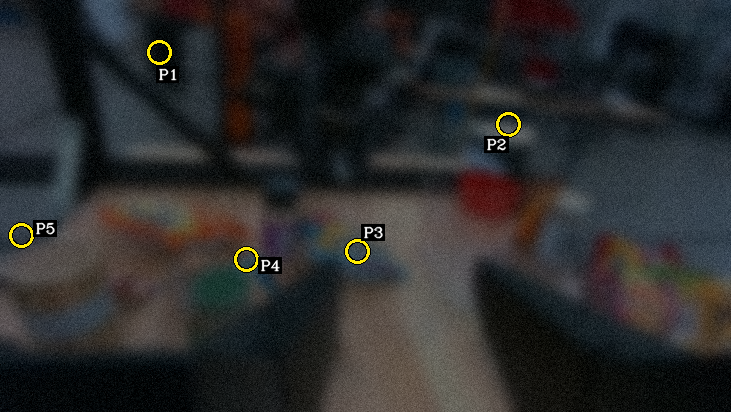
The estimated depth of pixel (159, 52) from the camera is 3443 millimetres.
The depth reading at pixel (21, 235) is 477 millimetres.
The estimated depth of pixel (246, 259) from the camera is 487 millimetres.
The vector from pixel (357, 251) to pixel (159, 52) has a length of 3823 millimetres.
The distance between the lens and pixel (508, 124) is 2361 millimetres.
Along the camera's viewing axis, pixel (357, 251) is 448 millimetres out.
